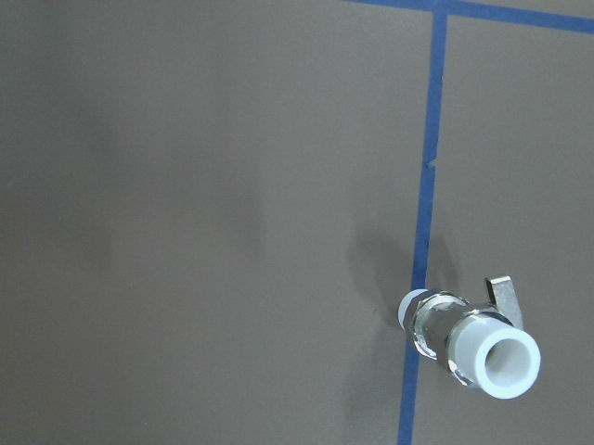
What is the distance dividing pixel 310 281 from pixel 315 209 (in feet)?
0.154

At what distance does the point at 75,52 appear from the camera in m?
0.259

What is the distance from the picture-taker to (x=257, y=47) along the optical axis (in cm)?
27.2

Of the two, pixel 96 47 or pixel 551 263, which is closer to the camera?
pixel 96 47

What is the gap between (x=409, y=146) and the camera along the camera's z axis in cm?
28.6

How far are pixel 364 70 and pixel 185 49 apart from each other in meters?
0.114

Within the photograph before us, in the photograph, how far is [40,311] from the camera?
0.265 metres

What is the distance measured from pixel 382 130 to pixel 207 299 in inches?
6.25

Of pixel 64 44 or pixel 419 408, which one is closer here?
pixel 64 44

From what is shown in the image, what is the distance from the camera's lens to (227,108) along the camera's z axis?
0.271m

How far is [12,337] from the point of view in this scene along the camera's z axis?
0.264 meters

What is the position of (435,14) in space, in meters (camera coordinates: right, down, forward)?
(0.092, -0.139, 0.284)

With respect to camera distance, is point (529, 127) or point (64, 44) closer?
point (64, 44)

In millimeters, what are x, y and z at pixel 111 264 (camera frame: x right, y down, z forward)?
(-115, 25, 268)

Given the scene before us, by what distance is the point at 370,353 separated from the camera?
0.290 metres

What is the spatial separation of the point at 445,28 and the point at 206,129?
17.1 centimetres

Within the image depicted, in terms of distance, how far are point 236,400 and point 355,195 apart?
0.155 meters

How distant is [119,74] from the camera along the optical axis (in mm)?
263

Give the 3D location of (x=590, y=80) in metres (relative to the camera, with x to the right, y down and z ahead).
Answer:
(0.205, -0.101, 0.299)

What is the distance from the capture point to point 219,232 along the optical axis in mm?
275

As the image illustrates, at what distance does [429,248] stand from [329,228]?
0.070 m
